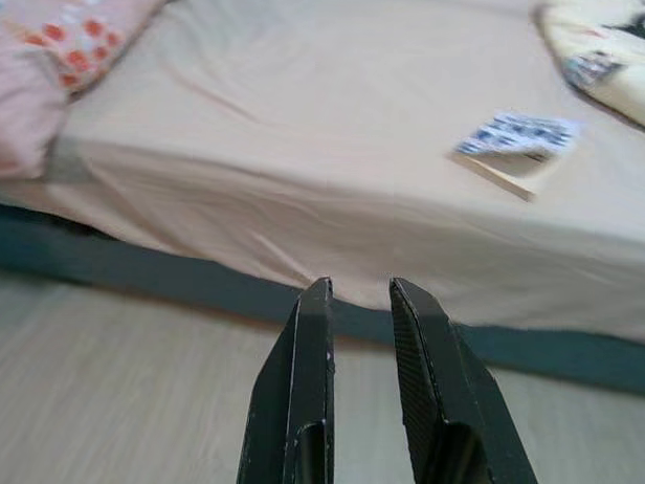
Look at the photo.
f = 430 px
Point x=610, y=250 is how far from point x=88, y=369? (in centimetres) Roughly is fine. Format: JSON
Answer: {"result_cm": 96}
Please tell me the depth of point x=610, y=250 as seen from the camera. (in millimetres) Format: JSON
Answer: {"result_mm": 610}
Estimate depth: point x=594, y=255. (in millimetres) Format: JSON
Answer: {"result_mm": 615}
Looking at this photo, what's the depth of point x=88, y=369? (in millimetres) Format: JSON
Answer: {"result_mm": 866}
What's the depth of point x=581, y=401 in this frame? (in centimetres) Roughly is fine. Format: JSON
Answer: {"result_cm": 92}
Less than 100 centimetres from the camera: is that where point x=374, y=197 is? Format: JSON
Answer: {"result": true}
